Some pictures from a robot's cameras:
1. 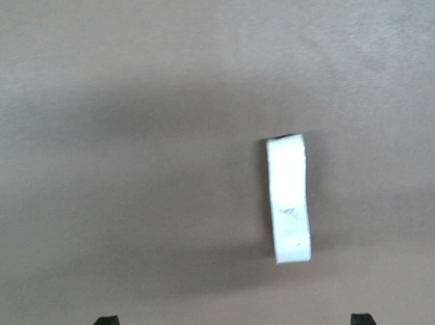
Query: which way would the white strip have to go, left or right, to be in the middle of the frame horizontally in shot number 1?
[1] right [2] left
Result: 2
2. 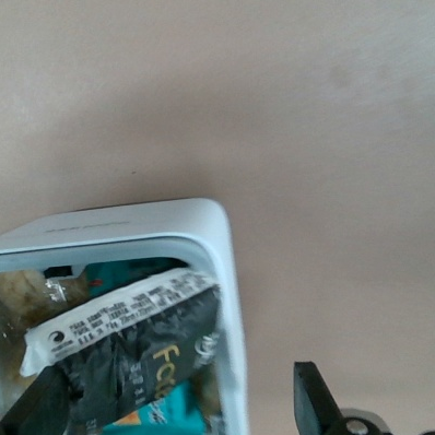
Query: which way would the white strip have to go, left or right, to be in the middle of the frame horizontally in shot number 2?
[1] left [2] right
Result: 2
